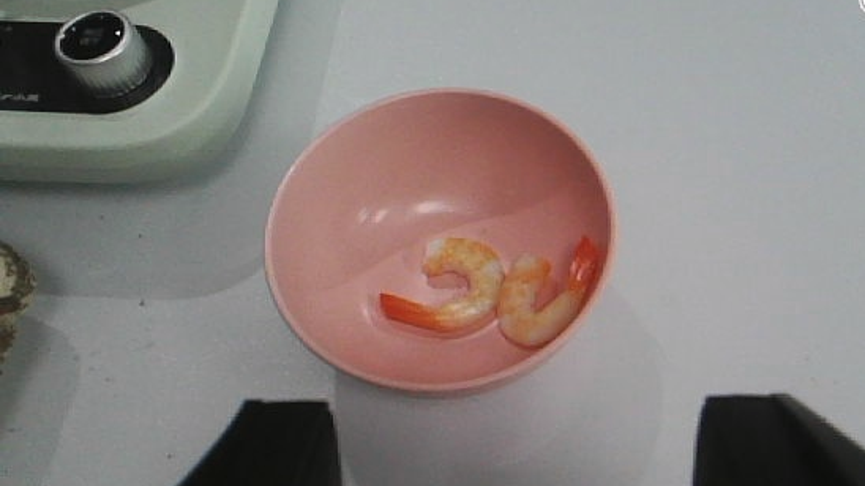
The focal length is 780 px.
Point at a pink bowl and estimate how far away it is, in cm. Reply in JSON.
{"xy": [430, 164], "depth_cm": 34.5}
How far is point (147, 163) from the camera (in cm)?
33.3
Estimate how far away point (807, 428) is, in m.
0.095
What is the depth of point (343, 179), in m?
0.329
